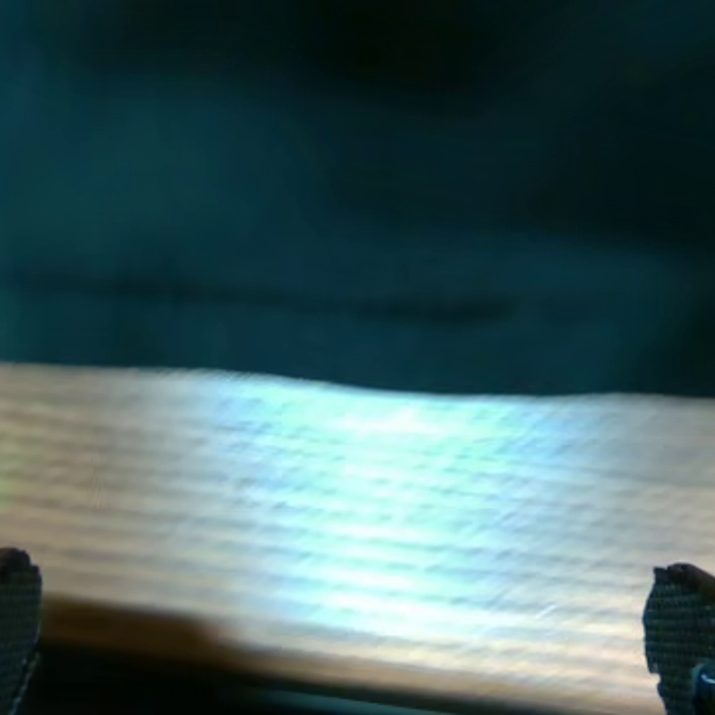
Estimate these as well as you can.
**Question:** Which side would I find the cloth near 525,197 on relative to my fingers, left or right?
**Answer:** right

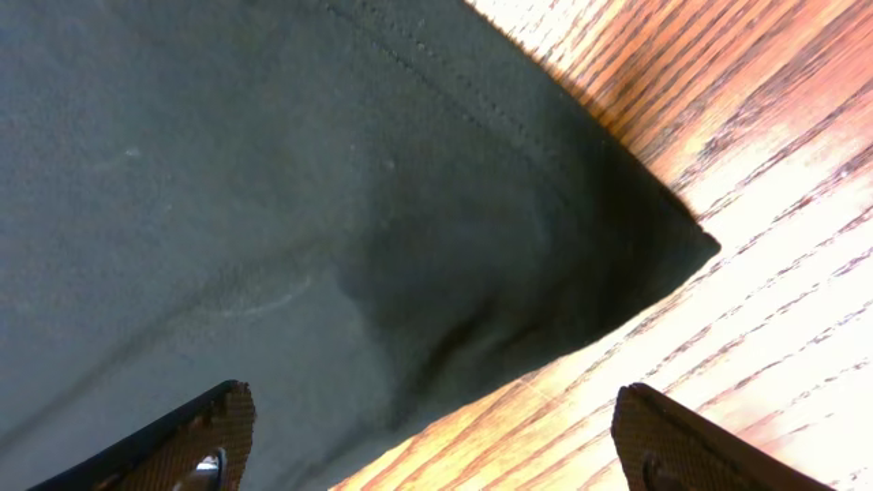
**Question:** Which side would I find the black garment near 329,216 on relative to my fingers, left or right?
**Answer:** left

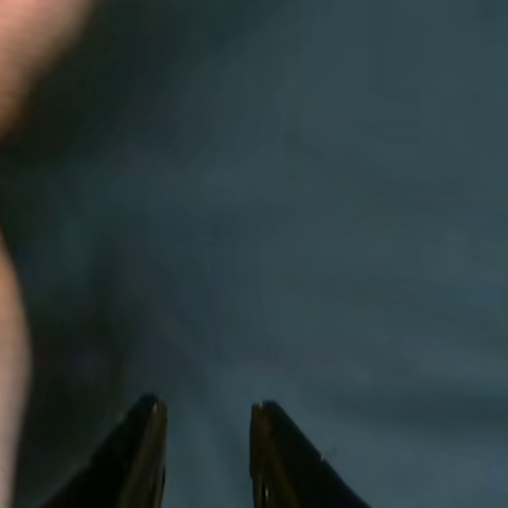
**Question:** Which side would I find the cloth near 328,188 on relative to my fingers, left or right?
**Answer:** right

